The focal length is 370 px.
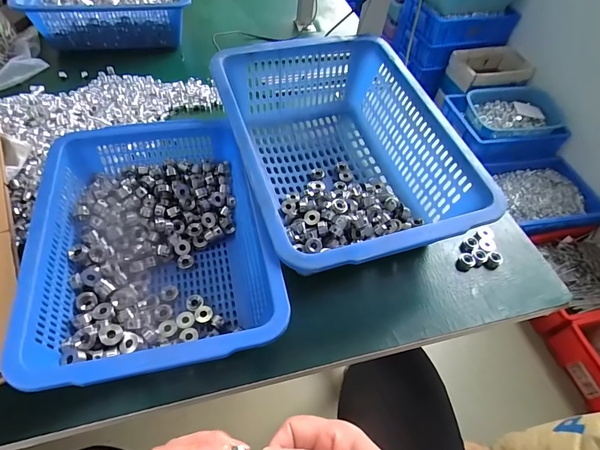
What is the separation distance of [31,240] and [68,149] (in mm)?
128

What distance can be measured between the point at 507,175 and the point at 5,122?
5.525 ft

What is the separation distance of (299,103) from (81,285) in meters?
0.409

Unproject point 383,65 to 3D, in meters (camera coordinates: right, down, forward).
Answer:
(0.127, -0.242, 0.570)

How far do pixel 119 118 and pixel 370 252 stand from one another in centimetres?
46.5

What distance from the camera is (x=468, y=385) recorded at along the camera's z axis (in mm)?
1150

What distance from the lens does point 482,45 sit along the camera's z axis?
1.784m

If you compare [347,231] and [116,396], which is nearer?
[116,396]

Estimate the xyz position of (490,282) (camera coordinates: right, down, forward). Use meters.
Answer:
(0.241, 0.074, 0.474)

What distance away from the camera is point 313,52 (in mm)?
559

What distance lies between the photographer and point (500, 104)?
168.1 centimetres

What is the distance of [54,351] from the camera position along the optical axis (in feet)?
1.057

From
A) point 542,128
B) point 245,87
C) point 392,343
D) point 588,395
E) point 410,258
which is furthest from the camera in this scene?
point 542,128

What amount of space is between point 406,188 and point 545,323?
3.255 ft

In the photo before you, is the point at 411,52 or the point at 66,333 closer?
the point at 66,333

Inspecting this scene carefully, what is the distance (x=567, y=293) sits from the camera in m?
0.469

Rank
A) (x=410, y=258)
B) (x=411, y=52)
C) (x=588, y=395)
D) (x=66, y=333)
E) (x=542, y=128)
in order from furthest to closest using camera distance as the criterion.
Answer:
(x=411, y=52)
(x=542, y=128)
(x=588, y=395)
(x=410, y=258)
(x=66, y=333)

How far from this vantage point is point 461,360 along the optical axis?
1.190 meters

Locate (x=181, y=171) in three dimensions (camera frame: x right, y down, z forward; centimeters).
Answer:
(-15.5, -7.0, 48.1)

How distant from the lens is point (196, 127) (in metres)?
0.488

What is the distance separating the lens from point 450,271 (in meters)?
0.480

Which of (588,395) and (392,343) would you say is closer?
(392,343)

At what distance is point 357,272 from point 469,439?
0.931 metres
